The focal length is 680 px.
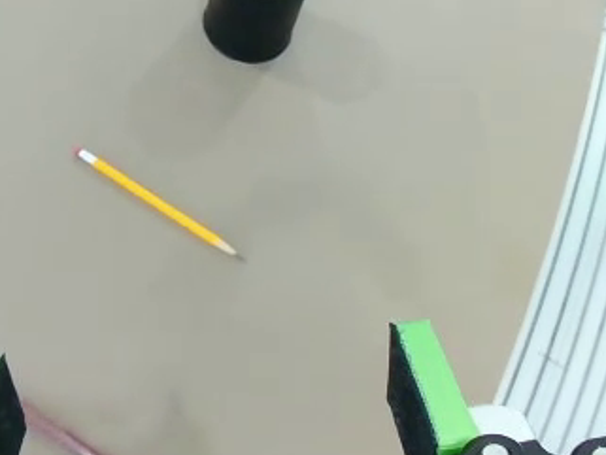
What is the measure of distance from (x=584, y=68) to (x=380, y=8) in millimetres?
241

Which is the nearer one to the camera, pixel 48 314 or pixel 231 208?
pixel 48 314

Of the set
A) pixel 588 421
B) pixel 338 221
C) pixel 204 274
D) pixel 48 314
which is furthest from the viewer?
pixel 588 421

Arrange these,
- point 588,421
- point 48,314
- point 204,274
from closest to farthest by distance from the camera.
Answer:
point 48,314, point 204,274, point 588,421

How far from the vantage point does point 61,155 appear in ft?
1.72

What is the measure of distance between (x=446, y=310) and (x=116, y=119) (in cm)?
31.8

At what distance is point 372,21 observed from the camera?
63.8 centimetres

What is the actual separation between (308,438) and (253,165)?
0.23m

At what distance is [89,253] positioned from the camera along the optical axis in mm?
508

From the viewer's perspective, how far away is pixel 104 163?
0.53 meters

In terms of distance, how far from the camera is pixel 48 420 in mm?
464

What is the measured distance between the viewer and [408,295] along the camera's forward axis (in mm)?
565

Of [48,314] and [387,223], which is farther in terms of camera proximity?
[387,223]

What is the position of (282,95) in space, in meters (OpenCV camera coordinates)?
(-0.017, -0.114, 0.589)

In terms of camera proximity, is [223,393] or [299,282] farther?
[299,282]

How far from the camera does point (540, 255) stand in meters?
0.61

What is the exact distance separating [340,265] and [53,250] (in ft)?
0.75

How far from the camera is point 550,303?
0.75 m

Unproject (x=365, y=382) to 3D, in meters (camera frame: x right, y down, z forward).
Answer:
(0.051, 0.122, 0.534)

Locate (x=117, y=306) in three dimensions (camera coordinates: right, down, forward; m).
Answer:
(-0.138, 0.061, 0.502)

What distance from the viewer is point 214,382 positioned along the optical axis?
505 mm

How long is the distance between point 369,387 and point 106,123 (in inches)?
11.85

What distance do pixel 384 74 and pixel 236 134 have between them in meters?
0.16
